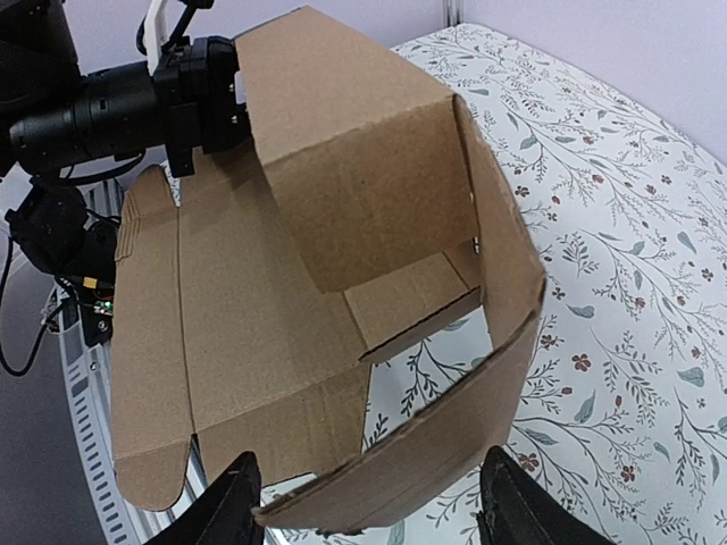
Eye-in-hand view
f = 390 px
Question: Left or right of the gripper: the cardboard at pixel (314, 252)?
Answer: Pretty sure it's left.

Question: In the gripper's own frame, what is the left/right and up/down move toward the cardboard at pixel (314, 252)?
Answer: It's 1.3 centimeters left and 5.2 centimeters up in the gripper's frame.

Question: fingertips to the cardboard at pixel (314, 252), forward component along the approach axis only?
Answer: Roughly 2.4 centimeters.

